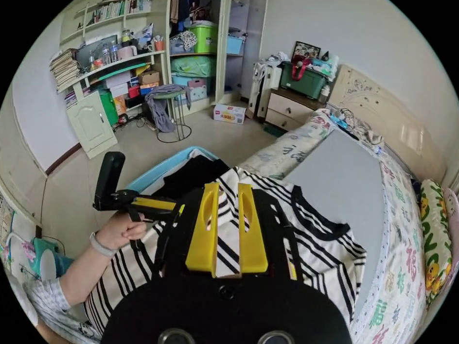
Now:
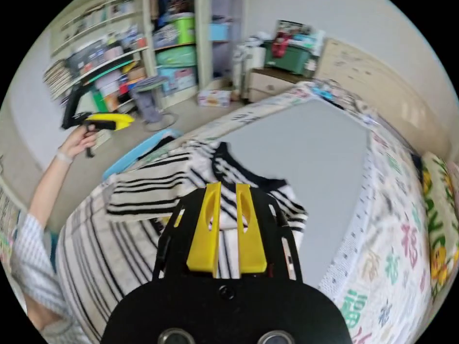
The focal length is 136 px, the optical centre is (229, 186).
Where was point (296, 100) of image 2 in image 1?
[323, 132]
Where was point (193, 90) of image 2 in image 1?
[206, 102]
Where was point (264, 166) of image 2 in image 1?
[329, 211]
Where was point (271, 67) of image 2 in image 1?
[286, 88]
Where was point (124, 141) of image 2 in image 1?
[132, 148]
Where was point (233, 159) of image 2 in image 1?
[306, 204]
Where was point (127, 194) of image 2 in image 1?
hidden
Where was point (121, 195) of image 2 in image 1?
hidden
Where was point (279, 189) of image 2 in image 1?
[344, 233]
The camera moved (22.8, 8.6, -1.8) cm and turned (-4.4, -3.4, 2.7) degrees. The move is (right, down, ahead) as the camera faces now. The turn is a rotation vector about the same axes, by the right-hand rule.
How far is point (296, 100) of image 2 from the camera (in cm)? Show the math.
Match in image 1: (323, 132)
Lens distortion: too large to triangulate
Depth ≈ 67.4 cm
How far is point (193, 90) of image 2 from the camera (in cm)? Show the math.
Match in image 1: (206, 102)
Lens distortion: too large to triangulate
Depth ≈ 165.3 cm
